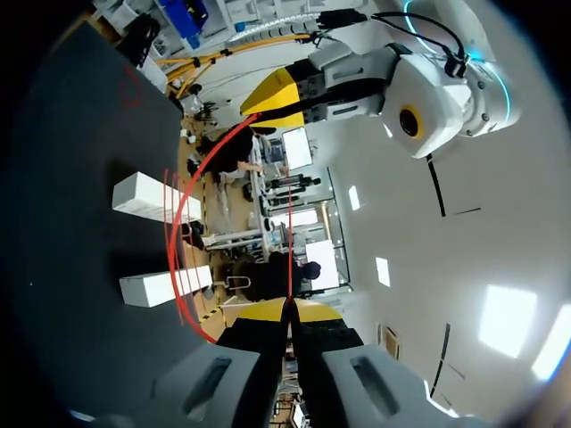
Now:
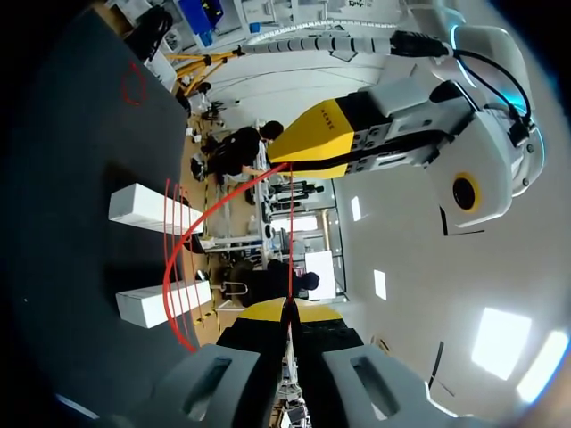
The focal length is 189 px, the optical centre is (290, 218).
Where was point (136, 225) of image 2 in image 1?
[138, 214]
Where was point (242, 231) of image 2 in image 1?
[242, 227]
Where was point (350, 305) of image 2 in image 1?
[354, 295]
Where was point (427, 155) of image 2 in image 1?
[378, 104]
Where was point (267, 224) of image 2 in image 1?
[266, 217]
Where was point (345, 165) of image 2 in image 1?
[301, 113]
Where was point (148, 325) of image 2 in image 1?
[150, 305]
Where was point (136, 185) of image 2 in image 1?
[138, 174]
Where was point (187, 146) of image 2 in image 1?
[183, 146]
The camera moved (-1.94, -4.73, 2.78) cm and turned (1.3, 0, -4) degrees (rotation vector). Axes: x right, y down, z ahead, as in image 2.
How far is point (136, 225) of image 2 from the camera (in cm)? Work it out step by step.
In image 1: (138, 214)
Lens distortion: too large to triangulate
Depth ≈ 35.3 cm
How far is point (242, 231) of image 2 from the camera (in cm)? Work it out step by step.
In image 1: (242, 227)
Lens distortion: small
With the camera's turn undone = (242, 227) rotated by (-1.3, 0, 4) degrees = (241, 228)
Parallax in y = 228 - 231 = -3 px, too small to triangulate
Depth ≈ 353.1 cm
